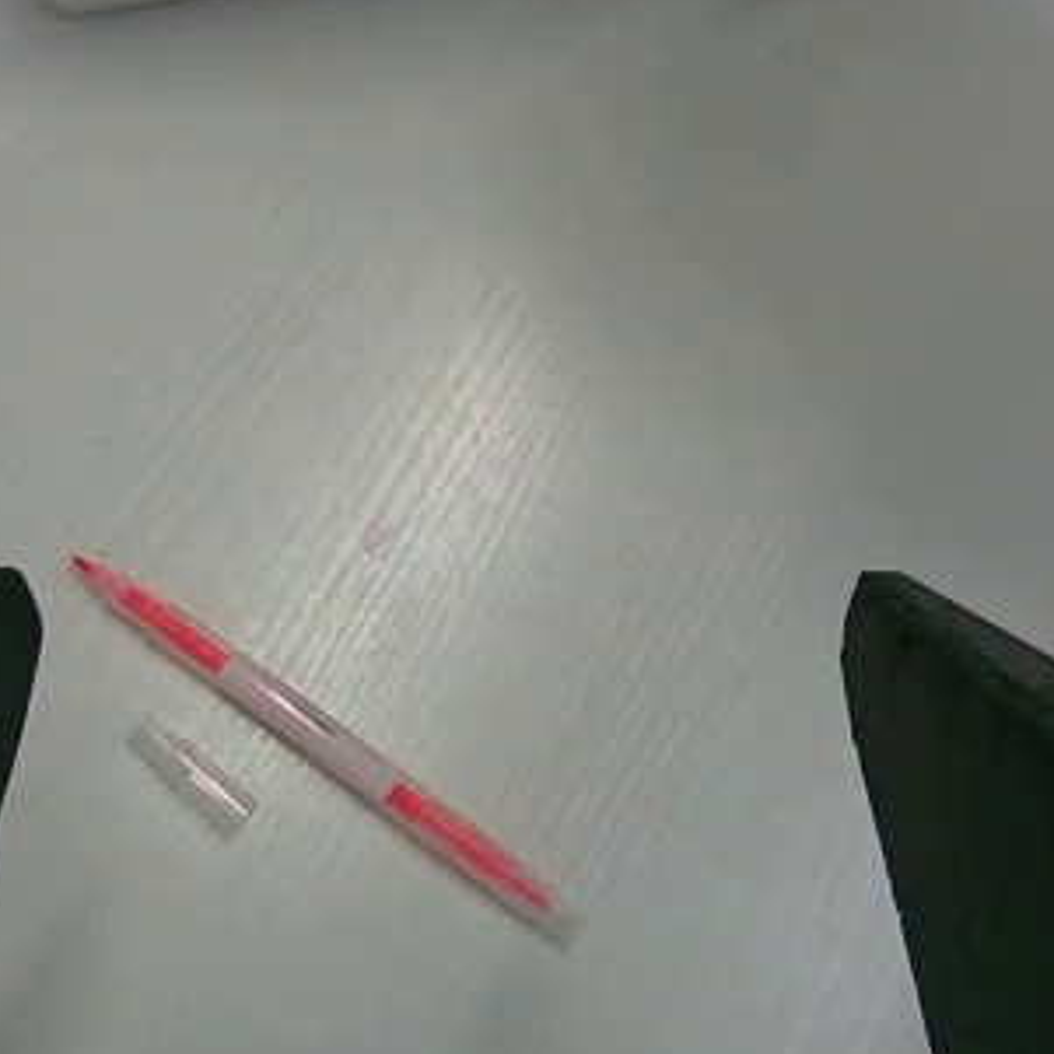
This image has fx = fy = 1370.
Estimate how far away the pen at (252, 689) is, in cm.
31.9
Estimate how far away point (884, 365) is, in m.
0.384
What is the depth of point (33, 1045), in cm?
28.8
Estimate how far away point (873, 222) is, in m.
0.401
